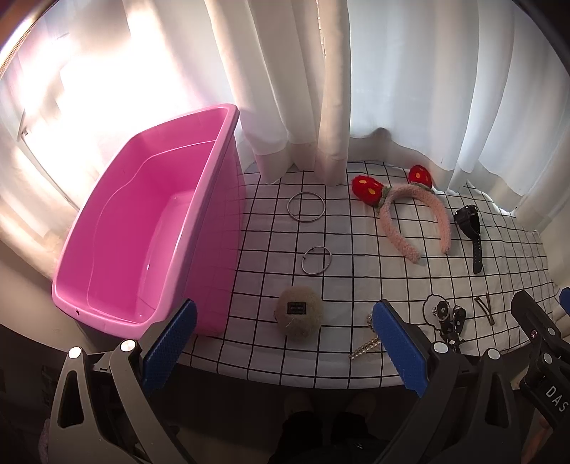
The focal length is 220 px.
Please compare the point at (226, 285) and the point at (439, 193) and say which is nearer to the camera. Return JSON.
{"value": "point at (226, 285)"}
In this image, which is closer: the point at (465, 247) or the point at (425, 180)? Return JSON.
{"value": "point at (465, 247)"}
quick q: the point at (271, 144) under 900 millimetres from the cam? Return JSON.
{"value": true}
How far apart, point to point, are the point at (439, 193) and the point at (226, 285)? Report lengths in mm. Return JSON.
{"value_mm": 455}
Roughly how far is the point at (301, 386) from the point at (465, 247) in the actual scene? Report lengths in mm. Return JSON.
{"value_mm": 374}
Depth of the point at (408, 301) from the viewer? Report lengths in mm. Return JSON.
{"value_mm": 285}
Say the depth of the point at (301, 386). Report lengths in mm. Return JSON.
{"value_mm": 243}
